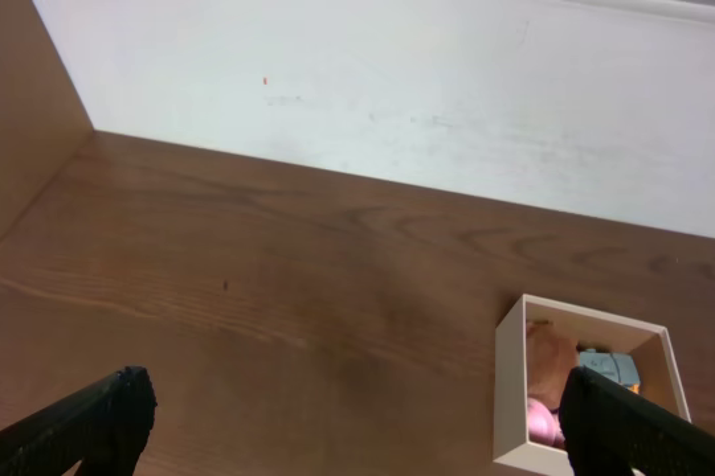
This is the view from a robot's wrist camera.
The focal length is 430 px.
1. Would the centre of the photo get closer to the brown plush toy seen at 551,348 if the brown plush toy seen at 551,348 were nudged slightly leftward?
yes
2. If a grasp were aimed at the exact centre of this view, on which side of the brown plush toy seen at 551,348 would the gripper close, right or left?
left
